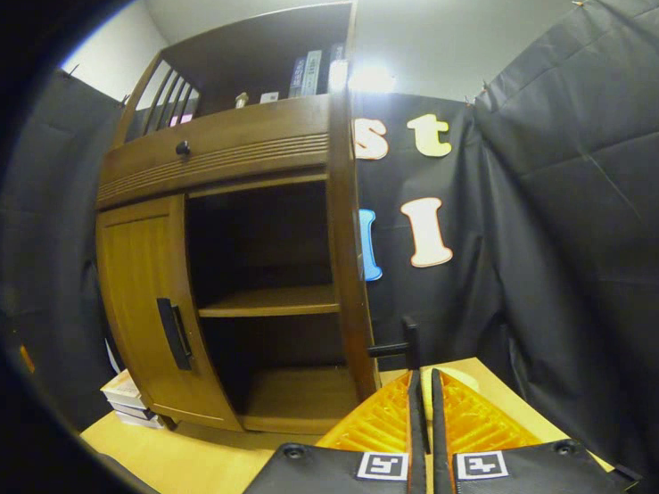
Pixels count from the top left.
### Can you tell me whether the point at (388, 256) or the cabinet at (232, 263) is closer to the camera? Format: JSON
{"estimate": "cabinet at (232, 263)"}

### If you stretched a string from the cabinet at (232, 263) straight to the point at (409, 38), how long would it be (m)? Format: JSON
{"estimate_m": 1.768}

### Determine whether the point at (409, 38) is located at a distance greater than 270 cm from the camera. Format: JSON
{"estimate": false}

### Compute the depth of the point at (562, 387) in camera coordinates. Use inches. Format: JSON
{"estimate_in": 24.2}

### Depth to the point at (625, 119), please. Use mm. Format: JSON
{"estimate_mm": 350}

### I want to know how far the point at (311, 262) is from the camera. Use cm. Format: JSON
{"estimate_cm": 77.7}

